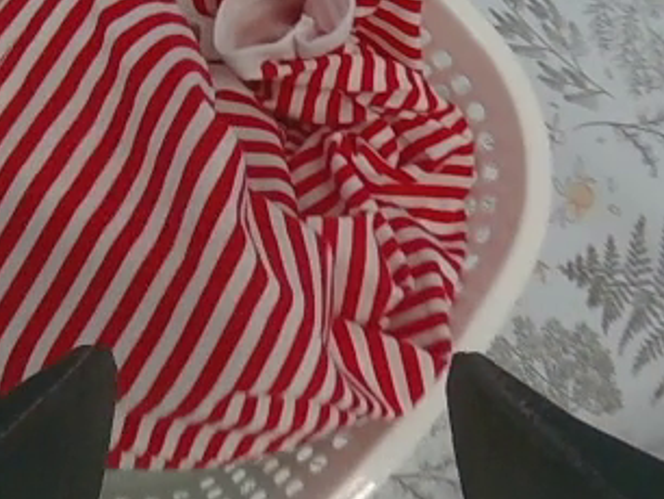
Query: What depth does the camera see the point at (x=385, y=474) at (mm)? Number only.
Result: 282
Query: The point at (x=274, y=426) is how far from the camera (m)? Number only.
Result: 0.247
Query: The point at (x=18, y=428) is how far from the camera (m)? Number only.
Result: 0.101
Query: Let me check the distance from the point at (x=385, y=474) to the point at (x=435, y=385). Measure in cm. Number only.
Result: 3.4
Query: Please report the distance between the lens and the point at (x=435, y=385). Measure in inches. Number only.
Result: 11.2
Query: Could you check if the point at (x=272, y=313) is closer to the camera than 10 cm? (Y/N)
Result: N
